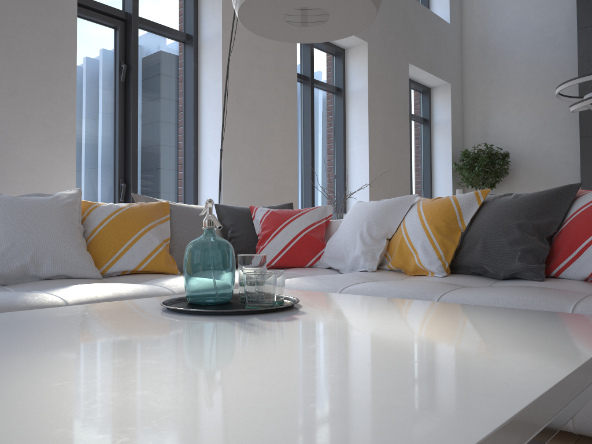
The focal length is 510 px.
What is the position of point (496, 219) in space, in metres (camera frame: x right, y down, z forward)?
(0.87, -0.01, 2.23)

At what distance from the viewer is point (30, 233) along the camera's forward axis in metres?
2.17

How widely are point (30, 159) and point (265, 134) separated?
7.17 ft

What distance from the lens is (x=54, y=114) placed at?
3.43 meters

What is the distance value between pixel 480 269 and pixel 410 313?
1.27 meters

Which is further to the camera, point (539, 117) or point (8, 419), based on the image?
point (539, 117)

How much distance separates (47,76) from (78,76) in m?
0.67

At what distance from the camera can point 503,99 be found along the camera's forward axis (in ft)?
25.9

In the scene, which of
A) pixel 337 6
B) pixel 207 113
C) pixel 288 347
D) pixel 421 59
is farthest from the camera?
pixel 421 59

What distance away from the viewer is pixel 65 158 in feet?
11.4

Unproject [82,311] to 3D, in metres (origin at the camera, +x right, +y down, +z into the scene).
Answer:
(-0.48, 0.20, 1.15)

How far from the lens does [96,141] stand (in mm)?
4135

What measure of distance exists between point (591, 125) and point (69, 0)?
637 cm

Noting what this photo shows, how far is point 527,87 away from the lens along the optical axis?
7651 mm

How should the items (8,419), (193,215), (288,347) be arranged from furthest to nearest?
(193,215)
(288,347)
(8,419)

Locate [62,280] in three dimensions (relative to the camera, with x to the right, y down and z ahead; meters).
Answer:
(-0.98, 0.25, 2.16)

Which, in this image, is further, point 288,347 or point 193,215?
point 193,215

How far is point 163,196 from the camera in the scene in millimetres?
4589

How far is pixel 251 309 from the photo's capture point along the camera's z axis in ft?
3.56

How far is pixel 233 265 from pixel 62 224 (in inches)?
52.5

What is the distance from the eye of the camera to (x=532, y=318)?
1.02 m

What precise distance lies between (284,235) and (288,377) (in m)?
2.38

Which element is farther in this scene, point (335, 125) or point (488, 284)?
point (335, 125)
